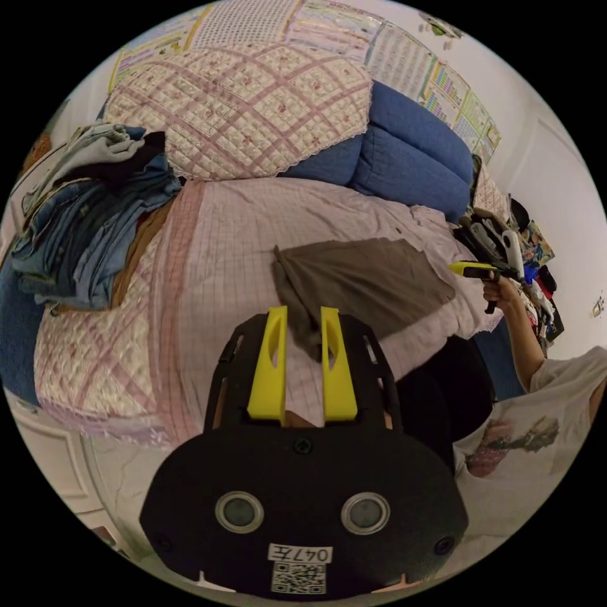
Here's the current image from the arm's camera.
<question>Which is the more distant of the point at (206, 300) and the point at (372, 167)? Answer in JSON.</question>
<answer>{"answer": "point at (372, 167)"}</answer>
<question>How far is it from the point at (372, 167) over to the point at (352, 179)? Use metres. Answer in JSON.</question>
<answer>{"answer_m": 0.181}</answer>
<question>How far off is the point at (434, 424) from whoever took this picture? Use metres. Answer in JSON.</question>
<answer>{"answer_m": 0.408}</answer>
<question>Camera-wise, the point at (162, 269) or the point at (195, 334), which is closer? Answer in JSON.</question>
<answer>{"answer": "point at (195, 334)"}</answer>
<question>Depth reading at the point at (352, 179)? Use metres. Answer in JSON.</question>
<answer>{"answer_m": 1.131}</answer>
